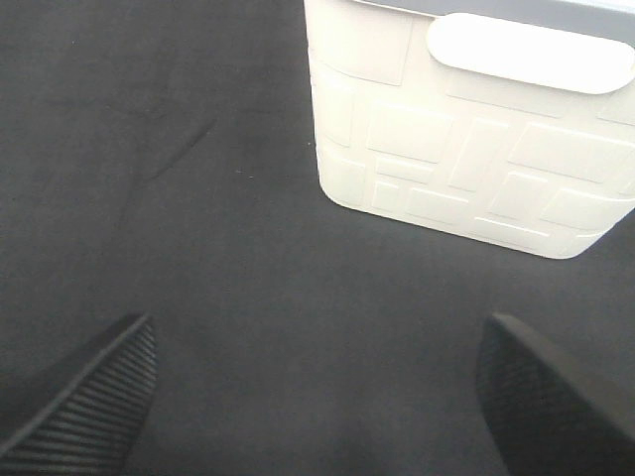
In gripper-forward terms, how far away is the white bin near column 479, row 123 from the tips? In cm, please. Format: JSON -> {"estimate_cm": 16.9}
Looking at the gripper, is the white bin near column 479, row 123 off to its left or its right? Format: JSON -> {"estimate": "right"}
